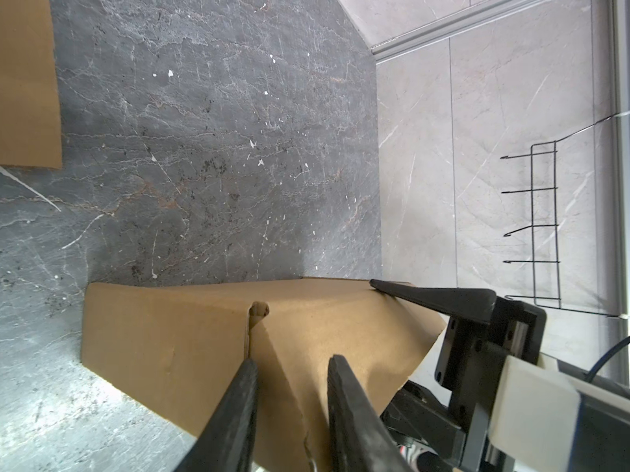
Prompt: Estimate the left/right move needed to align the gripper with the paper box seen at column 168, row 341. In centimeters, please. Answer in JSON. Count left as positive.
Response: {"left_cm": 5.8}

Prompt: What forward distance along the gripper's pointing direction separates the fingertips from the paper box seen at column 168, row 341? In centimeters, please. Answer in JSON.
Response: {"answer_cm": 2.8}

